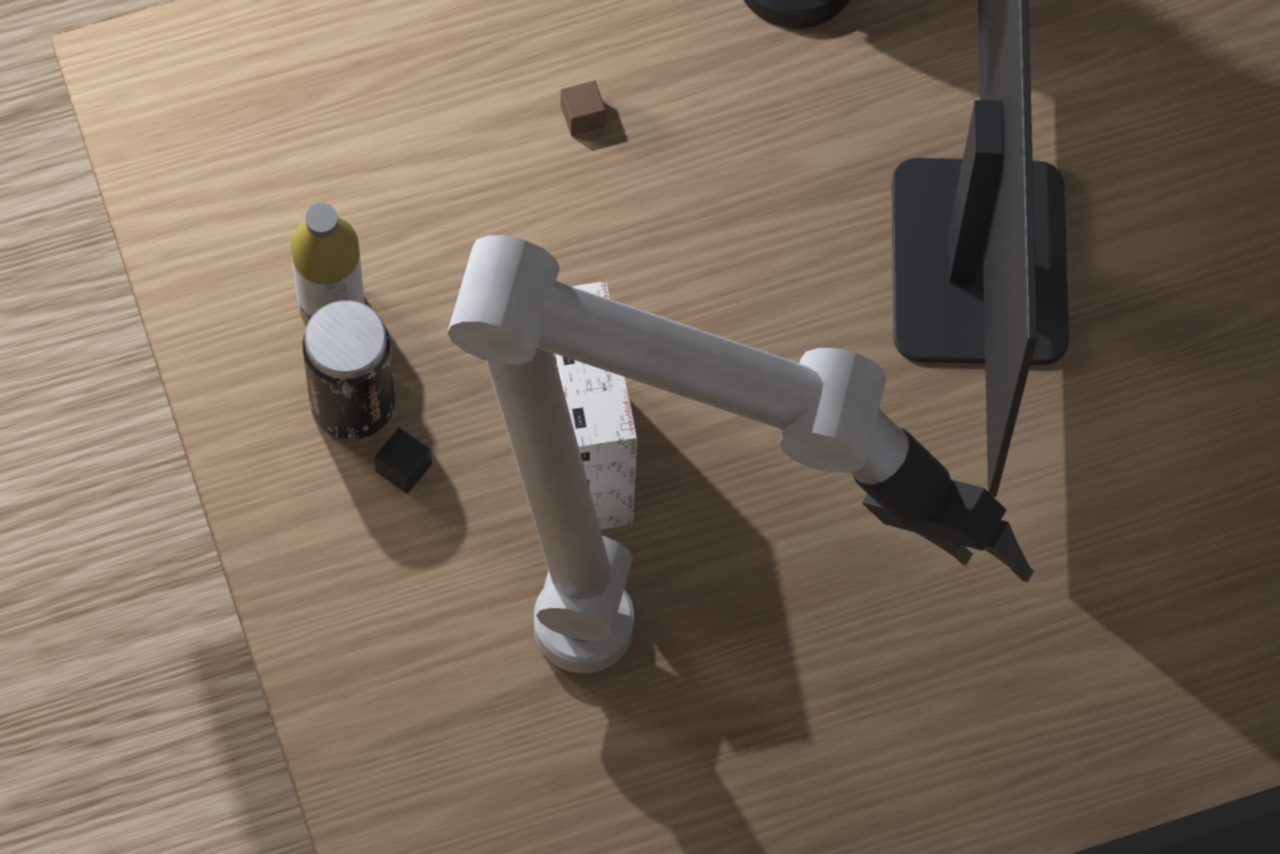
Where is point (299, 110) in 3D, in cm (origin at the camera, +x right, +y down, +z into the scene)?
(-33.8, -31.4, 400.1)

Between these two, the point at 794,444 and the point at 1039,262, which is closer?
the point at 794,444

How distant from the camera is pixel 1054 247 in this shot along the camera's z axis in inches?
155.30

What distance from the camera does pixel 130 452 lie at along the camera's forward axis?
191.74 inches

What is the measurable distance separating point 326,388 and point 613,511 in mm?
293

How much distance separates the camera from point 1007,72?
12.048 feet

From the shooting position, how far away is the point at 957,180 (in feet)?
13.03

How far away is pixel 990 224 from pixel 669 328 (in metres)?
0.68

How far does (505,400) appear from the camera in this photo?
3.29m

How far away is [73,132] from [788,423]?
2.02 meters

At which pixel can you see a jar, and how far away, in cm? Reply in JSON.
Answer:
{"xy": [349, 369], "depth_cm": 372.2}

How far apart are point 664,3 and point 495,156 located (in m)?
0.24

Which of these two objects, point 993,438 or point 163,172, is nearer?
point 993,438

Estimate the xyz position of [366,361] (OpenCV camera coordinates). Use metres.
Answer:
(-0.253, -0.060, 3.725)

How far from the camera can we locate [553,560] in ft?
11.74

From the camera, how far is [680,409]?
3877 mm

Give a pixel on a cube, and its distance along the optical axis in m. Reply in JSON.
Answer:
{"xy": [403, 460], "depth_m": 3.808}

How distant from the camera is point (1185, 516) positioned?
384.2 centimetres

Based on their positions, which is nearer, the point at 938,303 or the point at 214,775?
the point at 938,303
